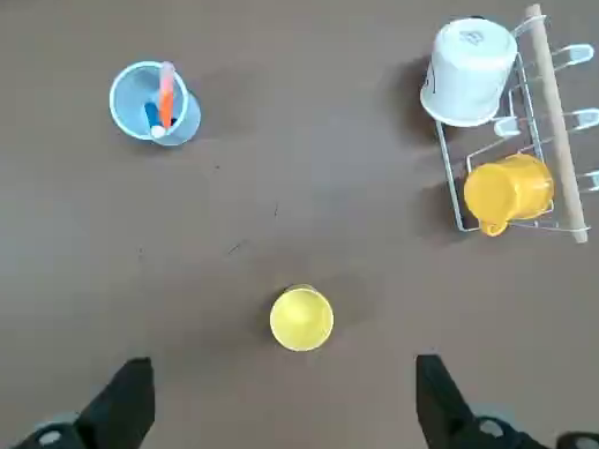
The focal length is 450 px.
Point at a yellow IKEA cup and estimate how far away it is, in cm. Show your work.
Pixel: (300, 320)
Opposite edges: (278, 342), (323, 297)
Size in the image = sqrt((323 - 278)^2 + (342 - 297)^2) = 64 px
True size: about 8.2 cm
Distance = focal length * true size / size in the image = 450 * 8.2 / 64 = 57.7 cm
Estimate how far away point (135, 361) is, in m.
0.137
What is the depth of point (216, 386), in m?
0.620
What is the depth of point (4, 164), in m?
0.607
